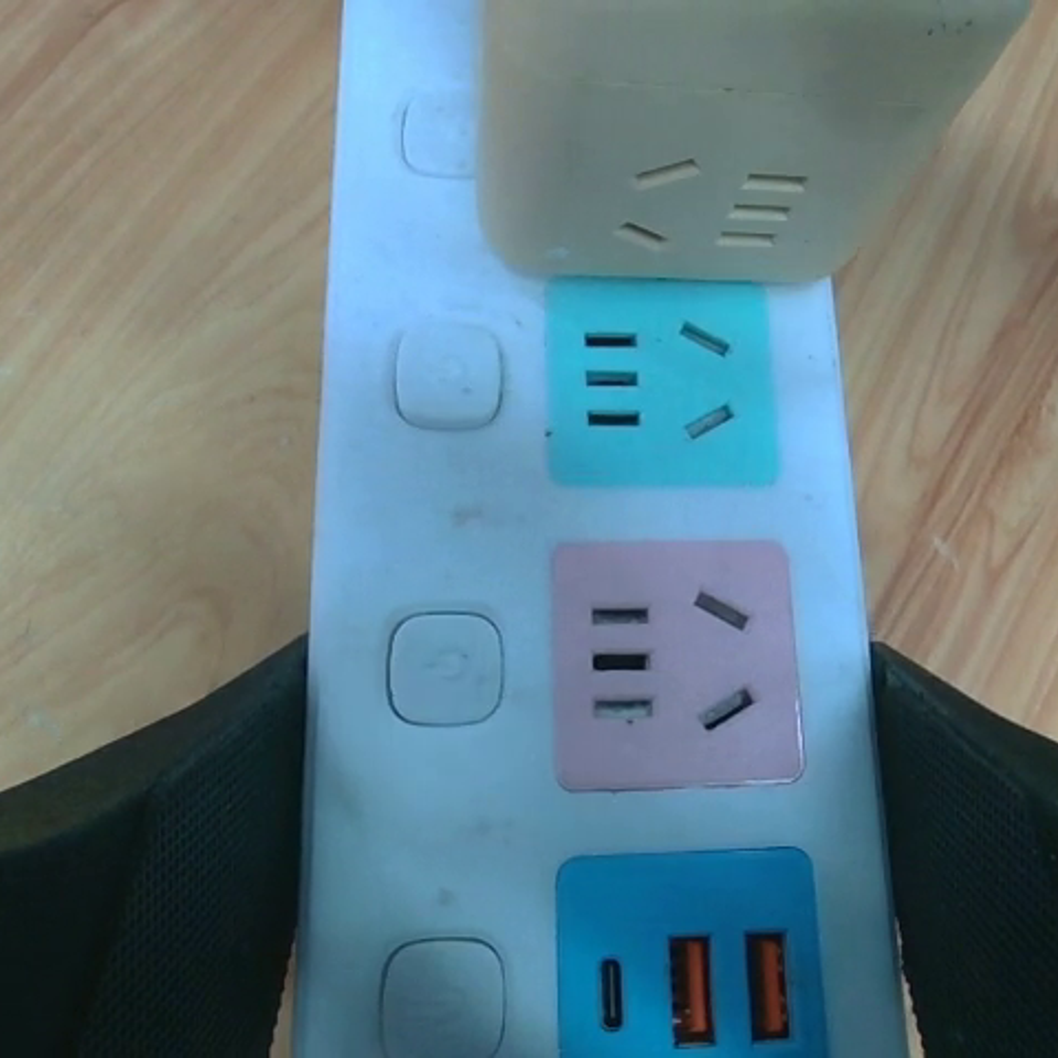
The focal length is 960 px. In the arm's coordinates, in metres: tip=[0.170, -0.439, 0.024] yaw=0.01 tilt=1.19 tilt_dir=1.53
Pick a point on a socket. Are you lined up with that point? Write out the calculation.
Socket: at (673, 611)
Going straight down, the gripper lands at: (605, 657)
Offset right in the image ≈ 0.006 m
Offset up in the image ≈ 0.002 m
Image right, in the arm's axes = (cos(yaw), sin(yaw)) = (cos(0.01), sin(0.01)) = (1.000, 0.010)
Image up, in the arm's axes = (-sin(yaw), cos(yaw)) = (-0.010, 1.000)
Move = offset right × image right + offset up × image up = 0.006 × (1.000, 0.010) + 0.002 × (-0.010, 1.000) = (0.006, 0.002) m
Goal = tip + move = (0.170, -0.439) + (0.006, 0.002) = (0.176, -0.437) m
Distance to move = √(0.006² + 0.002²) = 0.006 m
Lined up (within 0.02 m)? 0.006 < 0.02, so yes
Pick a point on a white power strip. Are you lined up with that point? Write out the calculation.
White power strip: at (589, 627)
Going straight down, the gripper lands at: (605, 657)
Offset right in the image ≈ -0.005 m
Offset up in the image ≈ -0.001 m
Image right, in the arm's axes = (cos(yaw), sin(yaw)) = (cos(0.01), sin(0.01)) = (1.000, 0.010)
Image up, in the arm's axes = (-sin(yaw), cos(yaw)) = (-0.010, 1.000)
Move = offset right × image right + offset up × image up = -0.005 × (1.000, 0.010) + (-0.001) × (-0.010, 1.000) = (-0.005, -0.001) m
Goal = tip + move = (0.170, -0.439) + (-0.005, -0.001) = (0.165, -0.440) m
Distance to move = √((-0.005)² + (-0.001)²) = 0.005 m
Lined up (within 0.02 m)? 0.005 < 0.02, so yes
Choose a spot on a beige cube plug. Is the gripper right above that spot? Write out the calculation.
Beige cube plug: at (713, 131)
Going straight down, the gripper lands at: (605, 657)
Offset right in the image ≈ 0.004 m
Offset up in the image ≈ 0.049 m
Image right, in the arm's axes = (cos(yaw), sin(yaw)) = (cos(0.01), sin(0.01)) = (1.000, 0.010)
Image up, in the arm's axes = (-sin(yaw), cos(yaw)) = (-0.010, 1.000)
Move = offset right × image right + offset up × image up = 0.004 × (1.000, 0.010) + 0.049 × (-0.010, 1.000) = (0.004, 0.049) m
Goal = tip + move = (0.170, -0.439) + (0.004, 0.049) = (0.174, -0.390) m
Distance to move = √(0.004² + 0.049²) = 0.049 m
Lined up (within 0.02 m)? 0.049 ≥ 0.02, so no
